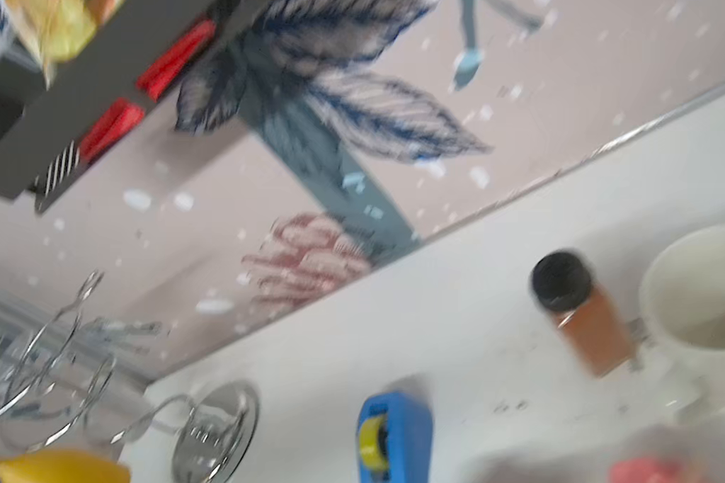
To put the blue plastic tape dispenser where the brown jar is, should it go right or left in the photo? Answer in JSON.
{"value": "right"}
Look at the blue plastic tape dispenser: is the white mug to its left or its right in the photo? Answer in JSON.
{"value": "right"}
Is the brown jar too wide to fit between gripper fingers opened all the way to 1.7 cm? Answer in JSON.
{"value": true}
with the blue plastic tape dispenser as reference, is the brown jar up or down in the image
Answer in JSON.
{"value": "up"}
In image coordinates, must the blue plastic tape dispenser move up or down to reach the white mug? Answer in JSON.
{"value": "up"}
